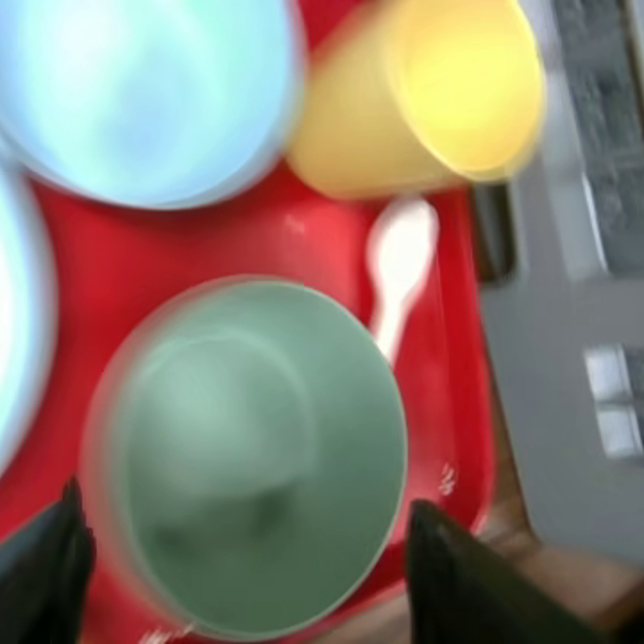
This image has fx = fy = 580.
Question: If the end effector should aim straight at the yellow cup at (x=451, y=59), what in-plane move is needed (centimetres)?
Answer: right 8.0, up 6.6

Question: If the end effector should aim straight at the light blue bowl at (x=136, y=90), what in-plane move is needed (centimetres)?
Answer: left 4.3, up 5.5

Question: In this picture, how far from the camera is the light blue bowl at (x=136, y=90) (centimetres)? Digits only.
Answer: 22.6

